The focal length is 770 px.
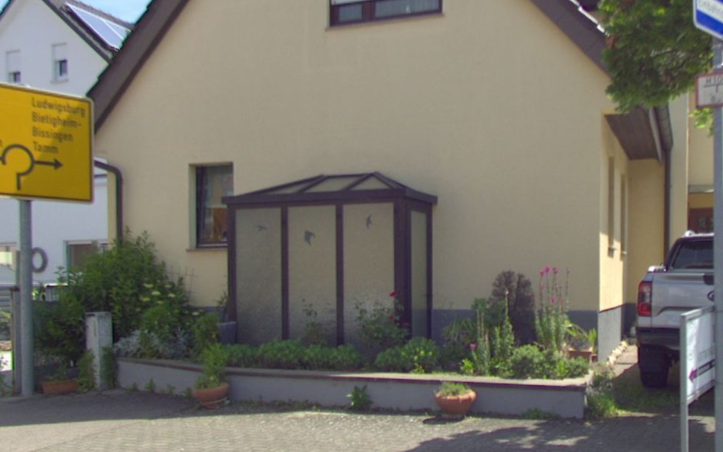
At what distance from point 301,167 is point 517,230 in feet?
11.0

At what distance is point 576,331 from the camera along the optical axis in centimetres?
853

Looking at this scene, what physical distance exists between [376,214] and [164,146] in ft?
12.5

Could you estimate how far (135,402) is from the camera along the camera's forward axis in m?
9.77

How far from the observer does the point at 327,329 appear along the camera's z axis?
10046mm

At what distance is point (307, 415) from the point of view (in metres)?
8.18

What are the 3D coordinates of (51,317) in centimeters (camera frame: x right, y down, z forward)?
(-728, 212, 1872)

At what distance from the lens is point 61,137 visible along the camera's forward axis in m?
11.5

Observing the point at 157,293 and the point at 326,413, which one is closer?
the point at 326,413

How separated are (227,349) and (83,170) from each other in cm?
369

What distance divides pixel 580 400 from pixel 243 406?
4.03 meters

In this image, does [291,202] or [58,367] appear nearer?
[291,202]

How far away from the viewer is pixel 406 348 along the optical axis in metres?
8.69

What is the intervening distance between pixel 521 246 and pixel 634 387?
230 centimetres

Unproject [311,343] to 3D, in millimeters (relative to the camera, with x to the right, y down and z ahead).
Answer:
(-623, 1460, 9751)

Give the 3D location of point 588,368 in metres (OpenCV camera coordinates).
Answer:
(2.34, 1.42, 7.64)

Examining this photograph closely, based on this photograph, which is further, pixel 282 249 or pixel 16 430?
pixel 282 249

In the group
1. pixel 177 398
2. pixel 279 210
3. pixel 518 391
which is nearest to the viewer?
pixel 518 391

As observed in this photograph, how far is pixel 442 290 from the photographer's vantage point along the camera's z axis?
34.3ft

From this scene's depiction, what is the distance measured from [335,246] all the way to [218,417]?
136 inches

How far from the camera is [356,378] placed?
824 centimetres

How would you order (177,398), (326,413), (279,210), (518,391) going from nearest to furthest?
(518,391) < (326,413) < (177,398) < (279,210)

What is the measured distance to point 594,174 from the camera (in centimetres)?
975
